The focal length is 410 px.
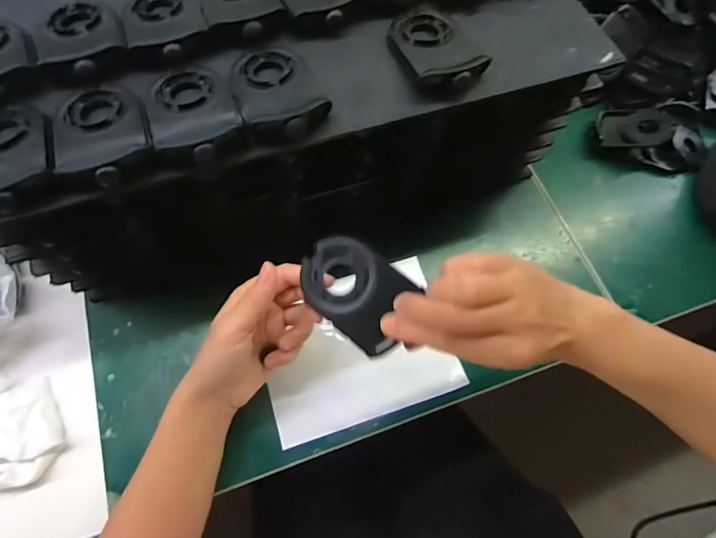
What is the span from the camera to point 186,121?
10.80 inches

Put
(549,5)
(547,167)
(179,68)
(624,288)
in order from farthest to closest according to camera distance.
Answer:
(547,167) → (624,288) → (549,5) → (179,68)

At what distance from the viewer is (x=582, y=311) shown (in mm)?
272

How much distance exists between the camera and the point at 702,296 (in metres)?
0.42

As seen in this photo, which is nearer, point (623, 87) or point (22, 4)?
point (22, 4)

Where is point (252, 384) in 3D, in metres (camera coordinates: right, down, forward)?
(-0.087, 0.096, 0.342)

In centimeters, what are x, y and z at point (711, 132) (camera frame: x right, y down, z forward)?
(42.3, -16.3, 49.5)

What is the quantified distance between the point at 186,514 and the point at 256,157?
274mm

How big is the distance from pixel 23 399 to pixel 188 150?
0.28 meters

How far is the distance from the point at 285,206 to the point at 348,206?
0.06 meters

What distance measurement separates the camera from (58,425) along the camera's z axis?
14.00 inches

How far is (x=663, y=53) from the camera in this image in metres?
0.49

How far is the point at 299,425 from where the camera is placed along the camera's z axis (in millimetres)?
367

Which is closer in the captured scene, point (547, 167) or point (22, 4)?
point (22, 4)

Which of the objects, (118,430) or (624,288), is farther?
(624,288)

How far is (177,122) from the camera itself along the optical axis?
0.27m

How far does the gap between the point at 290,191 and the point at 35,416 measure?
0.935 ft

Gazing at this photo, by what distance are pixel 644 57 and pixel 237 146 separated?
49.4 cm

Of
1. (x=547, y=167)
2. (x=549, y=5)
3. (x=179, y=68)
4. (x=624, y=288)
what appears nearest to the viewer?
(x=179, y=68)

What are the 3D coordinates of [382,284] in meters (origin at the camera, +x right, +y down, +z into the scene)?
(0.016, 0.010, 0.279)

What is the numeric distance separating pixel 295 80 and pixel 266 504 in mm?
509

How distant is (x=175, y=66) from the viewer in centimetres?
29.6

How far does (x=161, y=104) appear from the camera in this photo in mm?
284
